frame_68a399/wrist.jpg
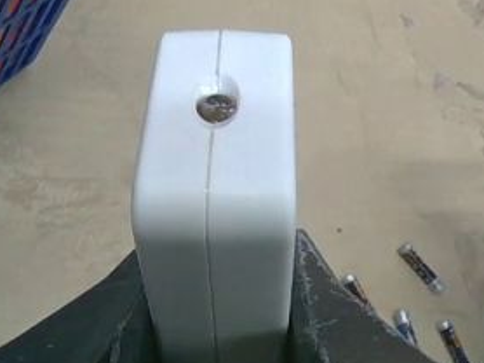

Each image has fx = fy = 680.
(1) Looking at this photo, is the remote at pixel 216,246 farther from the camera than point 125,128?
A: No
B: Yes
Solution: A: No
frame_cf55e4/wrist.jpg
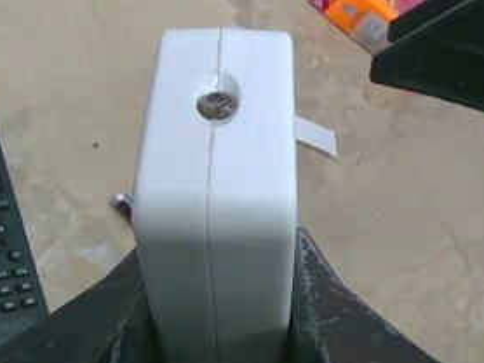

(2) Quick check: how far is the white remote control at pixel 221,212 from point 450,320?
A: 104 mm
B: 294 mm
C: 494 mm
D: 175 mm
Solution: C: 494 mm
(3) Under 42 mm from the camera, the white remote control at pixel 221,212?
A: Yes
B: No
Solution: B: No
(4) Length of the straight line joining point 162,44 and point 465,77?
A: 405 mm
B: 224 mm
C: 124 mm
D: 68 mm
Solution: B: 224 mm
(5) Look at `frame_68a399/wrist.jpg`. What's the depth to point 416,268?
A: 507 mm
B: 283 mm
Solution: A: 507 mm
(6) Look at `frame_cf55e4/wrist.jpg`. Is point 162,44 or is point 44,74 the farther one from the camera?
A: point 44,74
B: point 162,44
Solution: A: point 44,74
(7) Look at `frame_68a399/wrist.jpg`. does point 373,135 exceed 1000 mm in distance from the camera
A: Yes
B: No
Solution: B: No
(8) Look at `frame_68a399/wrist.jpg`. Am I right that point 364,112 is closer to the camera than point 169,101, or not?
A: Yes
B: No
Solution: B: No
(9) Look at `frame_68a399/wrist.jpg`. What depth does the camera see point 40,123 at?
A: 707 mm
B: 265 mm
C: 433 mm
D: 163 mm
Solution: C: 433 mm
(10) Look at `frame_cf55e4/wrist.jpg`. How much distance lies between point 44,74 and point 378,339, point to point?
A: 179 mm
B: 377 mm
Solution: B: 377 mm
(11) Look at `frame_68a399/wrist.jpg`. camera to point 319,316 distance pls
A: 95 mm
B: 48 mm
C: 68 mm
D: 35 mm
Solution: A: 95 mm
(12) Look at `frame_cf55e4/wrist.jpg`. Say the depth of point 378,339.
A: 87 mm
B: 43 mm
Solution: A: 87 mm
